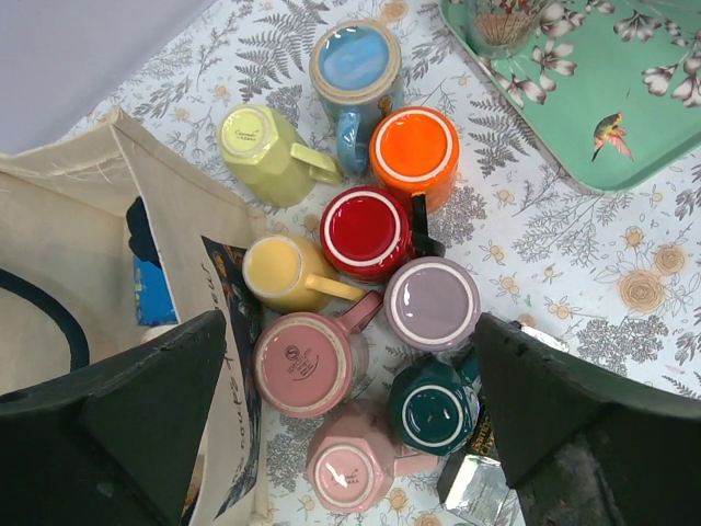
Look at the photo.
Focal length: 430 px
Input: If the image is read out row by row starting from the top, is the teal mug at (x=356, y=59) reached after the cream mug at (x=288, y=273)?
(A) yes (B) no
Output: B
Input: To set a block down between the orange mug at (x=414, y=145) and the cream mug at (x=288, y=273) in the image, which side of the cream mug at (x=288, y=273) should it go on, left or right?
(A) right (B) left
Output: A
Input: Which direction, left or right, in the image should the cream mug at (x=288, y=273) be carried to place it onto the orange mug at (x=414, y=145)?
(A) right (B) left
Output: A
